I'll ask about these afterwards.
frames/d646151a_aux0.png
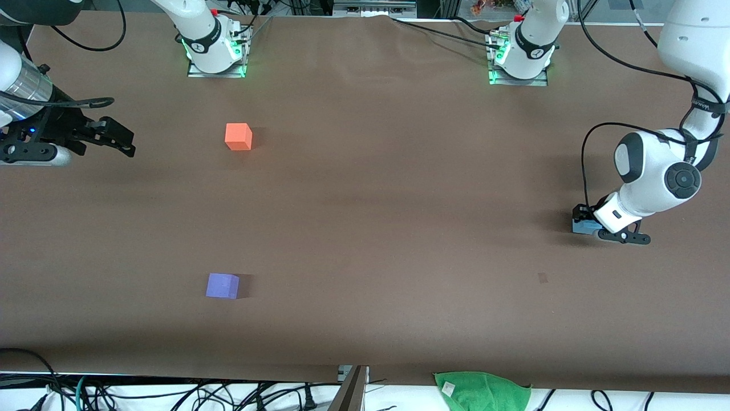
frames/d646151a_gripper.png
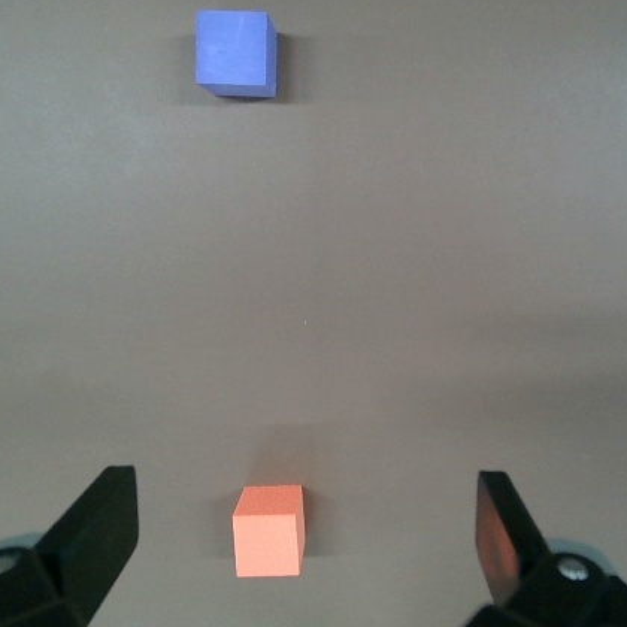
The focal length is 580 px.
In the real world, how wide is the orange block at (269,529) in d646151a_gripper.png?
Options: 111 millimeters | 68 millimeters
68 millimeters
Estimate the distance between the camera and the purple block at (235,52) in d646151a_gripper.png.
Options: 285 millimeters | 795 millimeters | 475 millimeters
475 millimeters
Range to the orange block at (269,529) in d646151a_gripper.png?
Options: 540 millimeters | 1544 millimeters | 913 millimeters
540 millimeters
